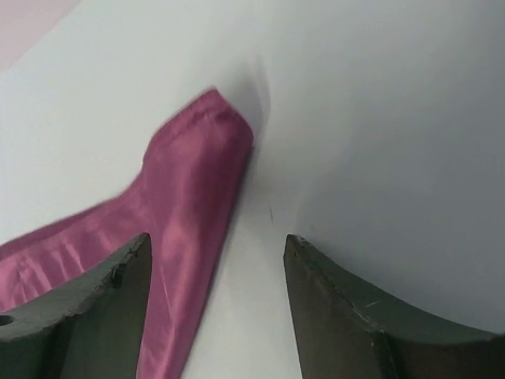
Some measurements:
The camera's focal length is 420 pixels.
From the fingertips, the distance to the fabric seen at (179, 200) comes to 3.1 cm.
